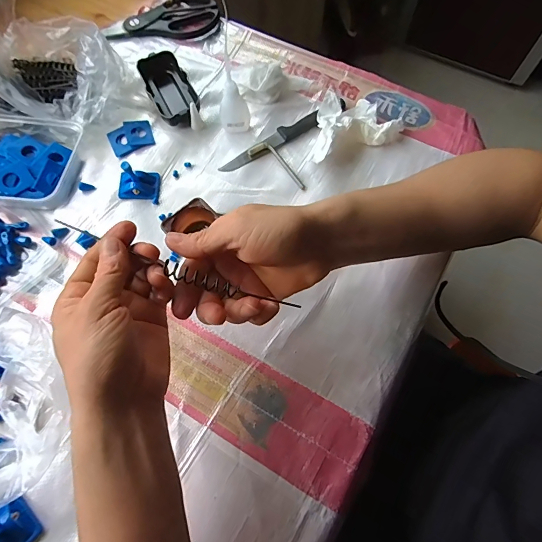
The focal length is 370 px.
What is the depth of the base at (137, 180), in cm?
40.7
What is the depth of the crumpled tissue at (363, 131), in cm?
43.3
